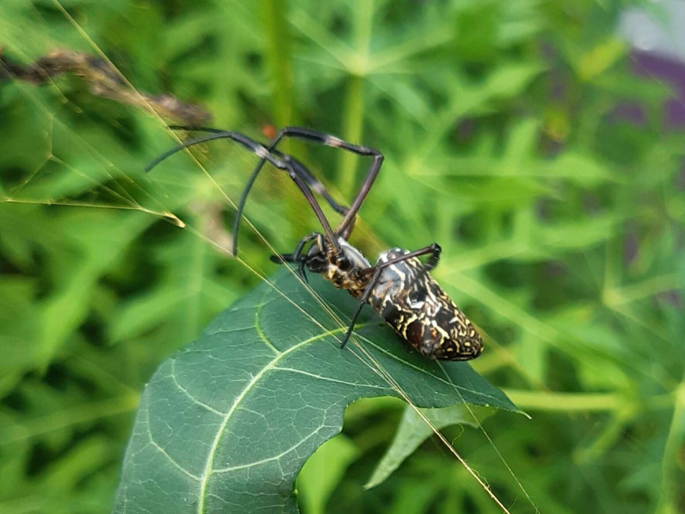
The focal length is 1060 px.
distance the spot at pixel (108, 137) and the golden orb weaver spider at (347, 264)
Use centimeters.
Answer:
5 centimeters
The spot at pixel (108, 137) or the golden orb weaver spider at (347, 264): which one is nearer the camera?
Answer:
the spot at pixel (108, 137)
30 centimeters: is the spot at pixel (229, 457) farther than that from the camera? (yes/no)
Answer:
no
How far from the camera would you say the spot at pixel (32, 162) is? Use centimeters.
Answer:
13 centimeters
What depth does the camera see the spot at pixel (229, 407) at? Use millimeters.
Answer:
134 millimeters
